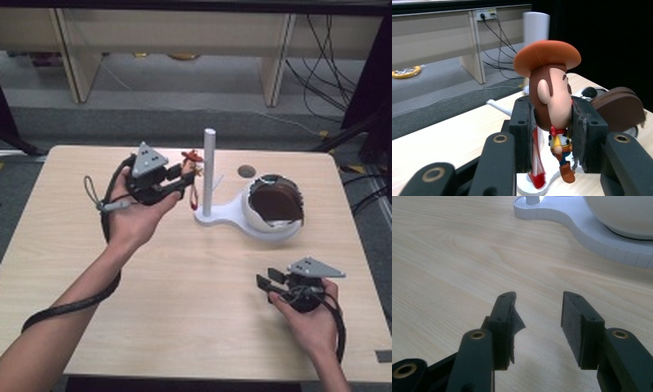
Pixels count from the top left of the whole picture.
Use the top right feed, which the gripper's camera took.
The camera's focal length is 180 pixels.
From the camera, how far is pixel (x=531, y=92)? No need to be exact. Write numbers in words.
four inches

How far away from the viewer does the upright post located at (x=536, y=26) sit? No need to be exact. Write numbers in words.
six inches

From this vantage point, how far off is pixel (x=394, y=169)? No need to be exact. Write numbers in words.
thirteen inches

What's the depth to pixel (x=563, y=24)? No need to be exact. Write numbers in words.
forty-seven inches

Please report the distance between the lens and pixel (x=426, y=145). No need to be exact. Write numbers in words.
fifteen inches

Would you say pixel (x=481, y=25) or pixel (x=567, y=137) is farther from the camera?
pixel (x=481, y=25)

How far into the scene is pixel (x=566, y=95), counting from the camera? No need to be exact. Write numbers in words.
four inches

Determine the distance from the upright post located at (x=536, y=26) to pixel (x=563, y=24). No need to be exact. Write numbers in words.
forty-six inches

